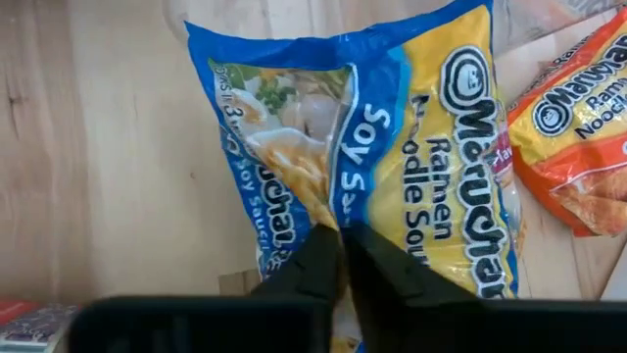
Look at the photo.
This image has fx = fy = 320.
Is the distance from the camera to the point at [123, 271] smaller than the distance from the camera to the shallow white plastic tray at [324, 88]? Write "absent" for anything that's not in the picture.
absent

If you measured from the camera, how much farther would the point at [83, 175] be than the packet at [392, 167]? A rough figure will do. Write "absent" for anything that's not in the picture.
around 0.04 m

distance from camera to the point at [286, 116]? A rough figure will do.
around 0.10 m

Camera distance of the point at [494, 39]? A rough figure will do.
around 0.22 m

